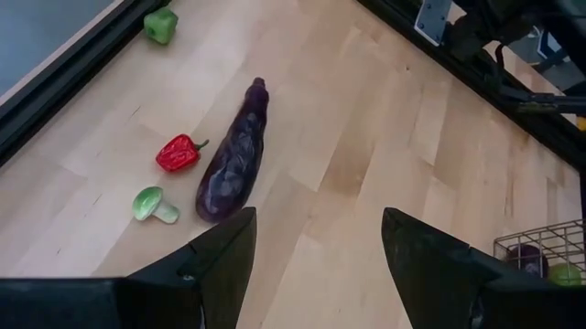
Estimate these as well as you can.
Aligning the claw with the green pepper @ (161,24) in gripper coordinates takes 0.140 meters to the left and 0.089 meters up.
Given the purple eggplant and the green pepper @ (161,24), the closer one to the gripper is the purple eggplant.
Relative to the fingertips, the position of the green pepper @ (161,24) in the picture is higher.
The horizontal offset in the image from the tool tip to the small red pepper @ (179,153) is 0.111 meters to the left.
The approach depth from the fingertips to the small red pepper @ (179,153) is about 0.148 meters.
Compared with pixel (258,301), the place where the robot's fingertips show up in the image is higher.
